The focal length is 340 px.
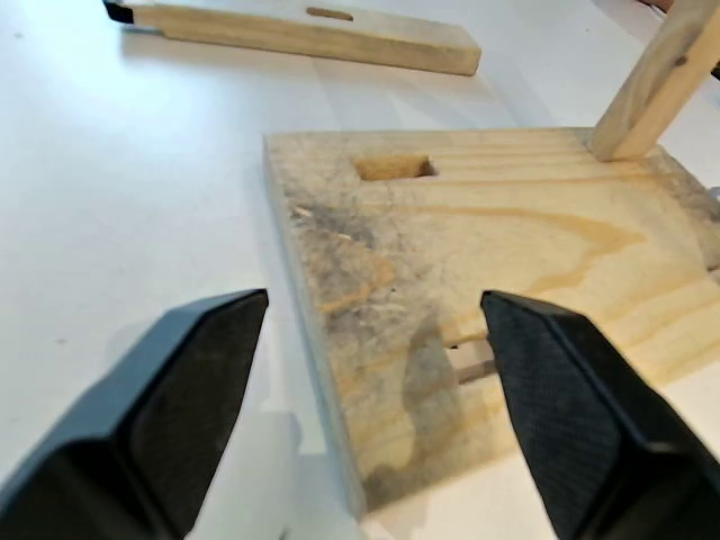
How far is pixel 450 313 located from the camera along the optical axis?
0.384 feet

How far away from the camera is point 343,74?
0.236 m

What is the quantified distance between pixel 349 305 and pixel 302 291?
2.0cm

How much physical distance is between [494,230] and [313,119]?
0.125m

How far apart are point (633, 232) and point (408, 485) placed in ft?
0.521

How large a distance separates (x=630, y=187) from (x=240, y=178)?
0.669 ft

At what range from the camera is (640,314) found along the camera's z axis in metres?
0.137

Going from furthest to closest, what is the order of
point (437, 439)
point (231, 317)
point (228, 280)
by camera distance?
point (228, 280) > point (437, 439) > point (231, 317)

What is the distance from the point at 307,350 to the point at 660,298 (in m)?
0.149

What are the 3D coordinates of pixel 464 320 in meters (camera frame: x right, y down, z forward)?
(0.034, 0.011, 0.117)

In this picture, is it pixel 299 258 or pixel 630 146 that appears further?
pixel 630 146

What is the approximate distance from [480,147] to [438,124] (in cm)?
6.6

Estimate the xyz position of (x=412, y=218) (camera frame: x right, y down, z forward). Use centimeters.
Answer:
(2.0, -2.8, 14.0)

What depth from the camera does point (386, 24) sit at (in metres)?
0.246

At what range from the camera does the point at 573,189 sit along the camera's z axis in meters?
0.172

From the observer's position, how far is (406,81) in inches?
9.86

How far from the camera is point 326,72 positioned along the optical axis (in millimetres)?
234

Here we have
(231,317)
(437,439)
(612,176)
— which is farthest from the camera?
(612,176)

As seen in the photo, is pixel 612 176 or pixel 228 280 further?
pixel 612 176

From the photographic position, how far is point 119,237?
0.432 ft

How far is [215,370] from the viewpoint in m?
0.072

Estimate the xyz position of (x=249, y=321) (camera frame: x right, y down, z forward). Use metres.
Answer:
(-0.030, 0.009, 0.087)

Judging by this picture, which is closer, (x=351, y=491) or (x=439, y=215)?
(x=351, y=491)
